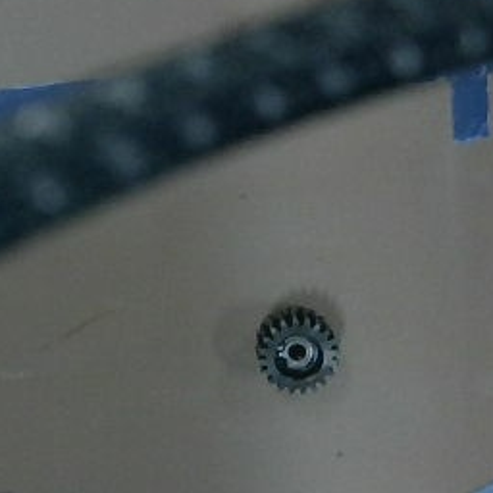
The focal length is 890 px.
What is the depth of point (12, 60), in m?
0.232
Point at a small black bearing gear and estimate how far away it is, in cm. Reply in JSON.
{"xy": [295, 341], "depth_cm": 24.2}
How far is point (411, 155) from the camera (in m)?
0.241
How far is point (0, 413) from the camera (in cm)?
24.9
